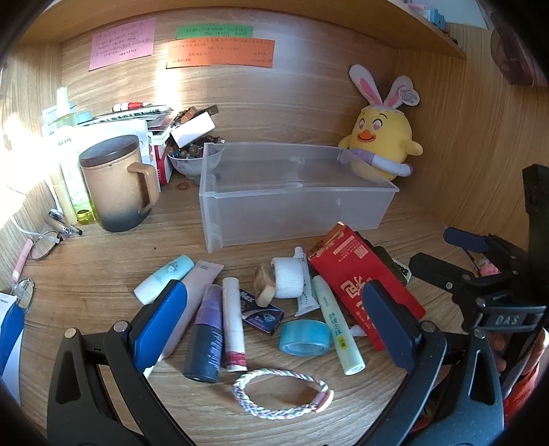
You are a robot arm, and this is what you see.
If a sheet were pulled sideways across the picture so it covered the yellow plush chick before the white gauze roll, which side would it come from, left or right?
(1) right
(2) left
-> 1
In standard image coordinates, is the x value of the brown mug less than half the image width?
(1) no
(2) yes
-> 2
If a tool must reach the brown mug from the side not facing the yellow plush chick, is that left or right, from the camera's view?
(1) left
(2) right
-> 1
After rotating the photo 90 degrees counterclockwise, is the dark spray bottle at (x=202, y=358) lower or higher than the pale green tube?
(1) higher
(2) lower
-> 2
